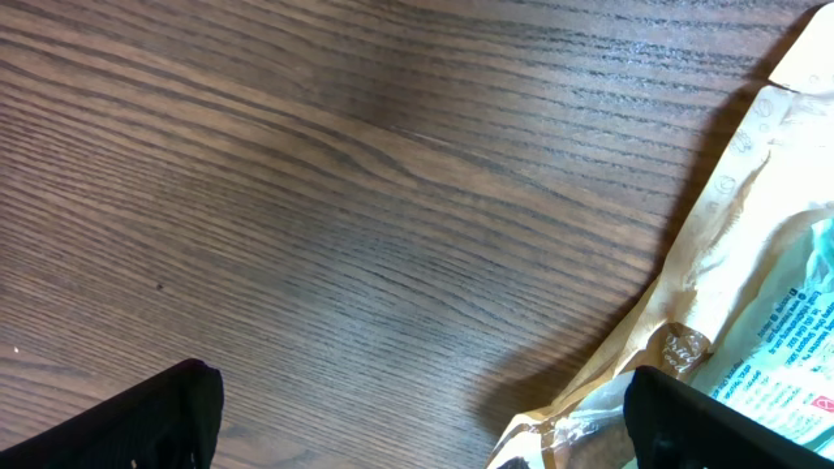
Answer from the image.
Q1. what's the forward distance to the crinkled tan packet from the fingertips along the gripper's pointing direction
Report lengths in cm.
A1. 5.9 centimeters

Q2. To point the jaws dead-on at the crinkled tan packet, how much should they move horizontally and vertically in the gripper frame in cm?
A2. 11.6 centimeters right; 2.5 centimeters up

